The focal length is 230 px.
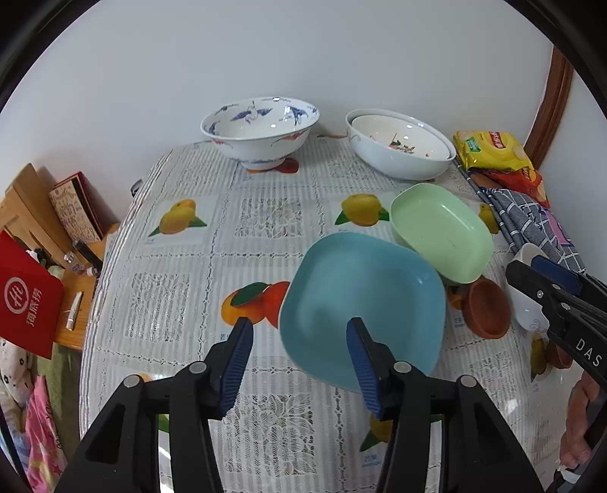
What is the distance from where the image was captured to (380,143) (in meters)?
0.378

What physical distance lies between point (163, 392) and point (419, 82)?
56.1 cm

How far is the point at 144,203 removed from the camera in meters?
0.301

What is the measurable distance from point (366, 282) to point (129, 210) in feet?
1.192

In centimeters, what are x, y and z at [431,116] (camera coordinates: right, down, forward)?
(29.0, -32.3, 37.7)

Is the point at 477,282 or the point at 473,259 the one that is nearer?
the point at 477,282

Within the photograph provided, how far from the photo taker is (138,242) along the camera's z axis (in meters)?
0.259

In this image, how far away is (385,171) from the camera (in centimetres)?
31.4

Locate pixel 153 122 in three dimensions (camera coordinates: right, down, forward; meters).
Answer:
(-0.302, -0.292, 0.345)

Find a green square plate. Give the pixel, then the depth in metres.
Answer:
[442,231], 0.275 metres

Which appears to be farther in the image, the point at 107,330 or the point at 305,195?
the point at 305,195

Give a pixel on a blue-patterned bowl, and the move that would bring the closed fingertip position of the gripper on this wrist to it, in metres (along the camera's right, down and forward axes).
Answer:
(260, 131), offset (-0.071, -0.272, 0.236)

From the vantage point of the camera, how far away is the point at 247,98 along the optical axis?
1.138 feet

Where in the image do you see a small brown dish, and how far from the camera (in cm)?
(489, 307), 20.2 cm

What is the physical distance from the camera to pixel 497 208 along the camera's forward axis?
288mm

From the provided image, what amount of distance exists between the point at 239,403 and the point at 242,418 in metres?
0.013

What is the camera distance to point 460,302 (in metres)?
0.220

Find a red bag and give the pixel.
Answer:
(27, 300)

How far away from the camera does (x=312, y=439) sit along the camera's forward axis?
153mm

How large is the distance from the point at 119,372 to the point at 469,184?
617 millimetres

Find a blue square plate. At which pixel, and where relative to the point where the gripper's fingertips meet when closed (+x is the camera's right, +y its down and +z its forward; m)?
(364, 303), offset (0.061, 0.003, 0.080)

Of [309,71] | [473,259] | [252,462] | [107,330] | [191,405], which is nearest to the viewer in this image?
[191,405]
